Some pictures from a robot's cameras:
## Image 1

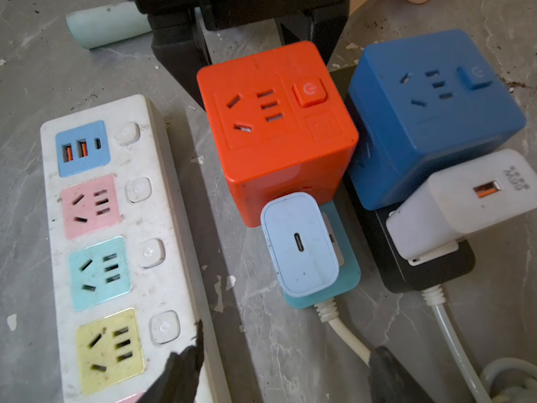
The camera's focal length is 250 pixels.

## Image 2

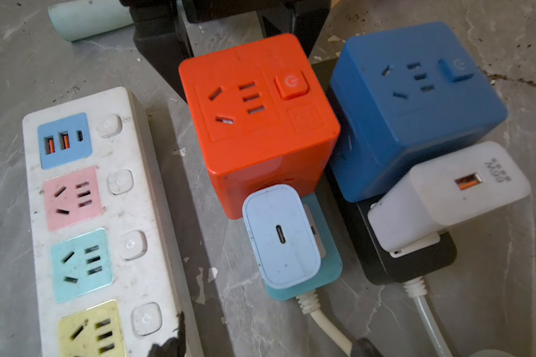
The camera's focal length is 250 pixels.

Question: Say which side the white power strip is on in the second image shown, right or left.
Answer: Left.

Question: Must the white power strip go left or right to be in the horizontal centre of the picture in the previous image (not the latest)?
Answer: Right.

